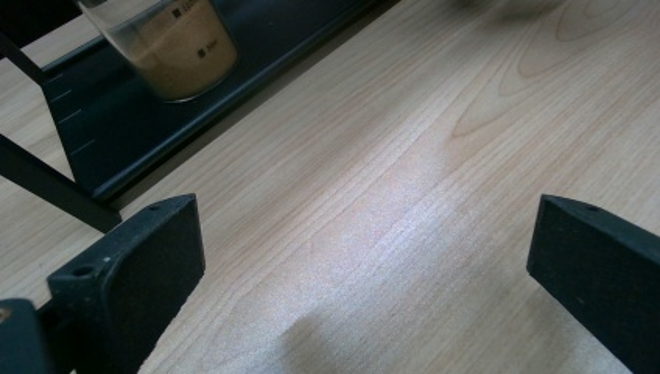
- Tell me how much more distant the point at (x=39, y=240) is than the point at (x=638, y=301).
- 153 millimeters
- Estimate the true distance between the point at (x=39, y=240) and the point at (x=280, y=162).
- 167 millimeters
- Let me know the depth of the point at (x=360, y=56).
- 254 millimeters
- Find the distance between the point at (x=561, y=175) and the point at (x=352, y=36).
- 194 millimeters
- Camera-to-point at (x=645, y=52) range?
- 180 millimeters
